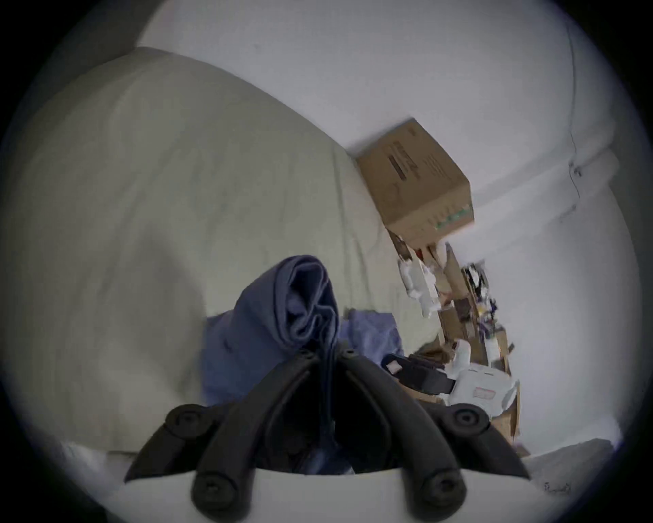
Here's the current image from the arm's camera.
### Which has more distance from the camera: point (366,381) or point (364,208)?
Point (364,208).

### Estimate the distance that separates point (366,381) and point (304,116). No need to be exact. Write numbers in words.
One hundred sixteen centimetres.

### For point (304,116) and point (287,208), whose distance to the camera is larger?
Point (304,116).

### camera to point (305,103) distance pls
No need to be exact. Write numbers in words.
Seventy-nine centimetres.

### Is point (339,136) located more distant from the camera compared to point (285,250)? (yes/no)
Yes.

